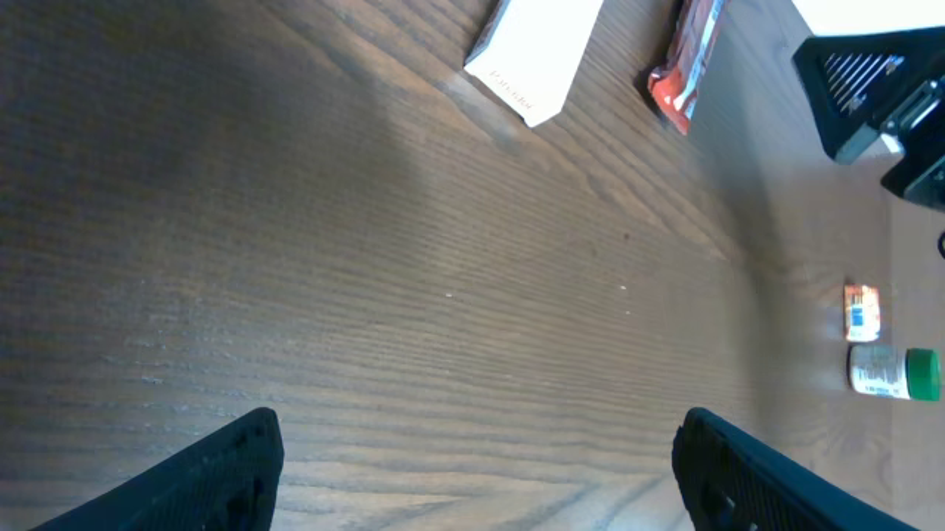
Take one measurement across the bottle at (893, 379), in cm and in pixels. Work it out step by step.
Physical span ≈ 6.1 cm
Endpoints: (892, 397), (896, 350)
Span in the image = √((896 − 892)² + (397 − 350)²) = 47 px
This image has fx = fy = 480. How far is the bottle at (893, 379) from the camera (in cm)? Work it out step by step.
Distance from the camera = focal length × physical span ÷ span in the image = 480 × 6.1 ÷ 47 = 62.3 cm
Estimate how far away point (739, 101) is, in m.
0.46
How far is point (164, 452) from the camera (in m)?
0.16
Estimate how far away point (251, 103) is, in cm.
18.0
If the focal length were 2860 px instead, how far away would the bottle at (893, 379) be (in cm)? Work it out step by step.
Distance from the camera = focal length × physical span ÷ span in the image = 2860 × 6.1 ÷ 47 = 371.2 cm
